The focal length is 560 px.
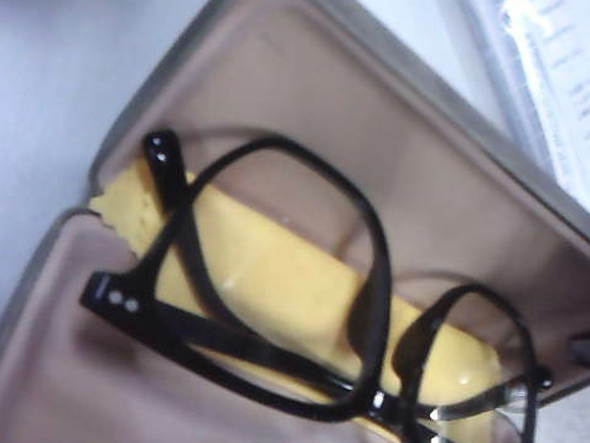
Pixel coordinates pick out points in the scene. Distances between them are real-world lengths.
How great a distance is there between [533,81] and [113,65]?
157 mm

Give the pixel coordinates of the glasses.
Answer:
(376, 307)

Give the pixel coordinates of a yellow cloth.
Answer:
(279, 282)

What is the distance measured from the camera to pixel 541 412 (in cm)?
21.3

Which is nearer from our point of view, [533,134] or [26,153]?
[26,153]

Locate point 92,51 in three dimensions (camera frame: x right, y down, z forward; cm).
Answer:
(-4.7, -4.0, 13.6)

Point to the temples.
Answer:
(185, 219)

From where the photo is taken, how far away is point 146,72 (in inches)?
5.61

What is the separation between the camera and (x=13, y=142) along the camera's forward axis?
126 mm

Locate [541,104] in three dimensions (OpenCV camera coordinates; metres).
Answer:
(0.096, -0.045, 0.216)

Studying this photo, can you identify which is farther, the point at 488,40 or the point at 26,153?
the point at 488,40

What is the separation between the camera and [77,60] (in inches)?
5.29

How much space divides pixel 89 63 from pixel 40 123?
19mm

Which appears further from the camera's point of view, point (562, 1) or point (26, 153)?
point (562, 1)

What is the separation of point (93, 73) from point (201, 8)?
1.38 inches

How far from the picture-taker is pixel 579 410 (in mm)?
224

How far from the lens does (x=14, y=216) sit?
12.5 cm

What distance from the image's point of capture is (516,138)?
0.701ft

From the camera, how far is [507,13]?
0.21m
